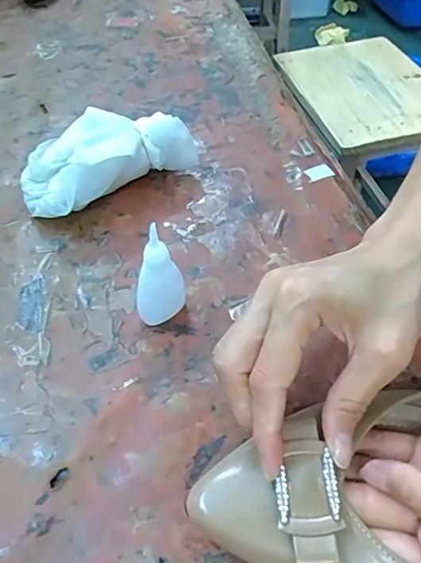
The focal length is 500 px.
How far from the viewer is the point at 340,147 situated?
78.5 cm

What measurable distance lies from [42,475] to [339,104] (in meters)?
0.769

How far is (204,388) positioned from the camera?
0.309 meters

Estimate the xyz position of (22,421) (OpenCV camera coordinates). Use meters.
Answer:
(-0.111, 0.082, 0.302)

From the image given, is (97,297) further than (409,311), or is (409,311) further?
(97,297)

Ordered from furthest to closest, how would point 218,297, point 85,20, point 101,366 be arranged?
point 85,20 > point 218,297 > point 101,366

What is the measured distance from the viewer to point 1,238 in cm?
39.4

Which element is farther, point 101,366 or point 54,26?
point 54,26

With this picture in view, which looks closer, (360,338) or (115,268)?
(360,338)

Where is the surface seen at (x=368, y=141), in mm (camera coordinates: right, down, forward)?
(254, -225, 794)

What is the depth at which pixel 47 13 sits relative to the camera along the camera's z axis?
674 millimetres

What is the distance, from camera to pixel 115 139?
1.280ft

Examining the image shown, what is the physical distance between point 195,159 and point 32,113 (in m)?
0.198

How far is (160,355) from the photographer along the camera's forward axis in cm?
32.5

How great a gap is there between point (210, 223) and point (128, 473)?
7.86 inches

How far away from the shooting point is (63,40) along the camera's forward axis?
24.28 inches

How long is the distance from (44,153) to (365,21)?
2.084 metres

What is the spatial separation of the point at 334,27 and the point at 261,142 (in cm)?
183.9

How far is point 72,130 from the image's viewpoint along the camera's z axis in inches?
15.19

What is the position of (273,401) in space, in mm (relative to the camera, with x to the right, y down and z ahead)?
(28, 53, 226)

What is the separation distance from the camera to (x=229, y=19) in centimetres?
61.2

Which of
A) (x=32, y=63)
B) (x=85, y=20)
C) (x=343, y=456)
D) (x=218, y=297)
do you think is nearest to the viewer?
(x=343, y=456)

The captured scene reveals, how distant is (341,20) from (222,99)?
1.877m
